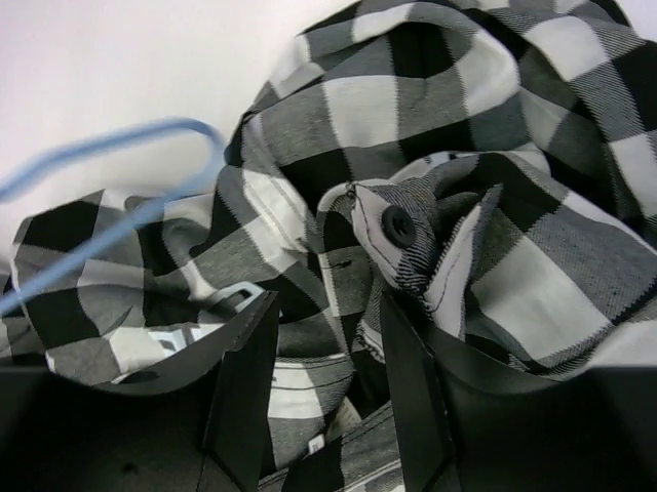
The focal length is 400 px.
sideways move needed to align with the white paper tag seen at column 347, row 417 (inches)? Digits only. Positive means right. 0.4
From where this photo was taken, how far away is the white paper tag seen at column 347, row 417 (inches)? Digits only. 8.9
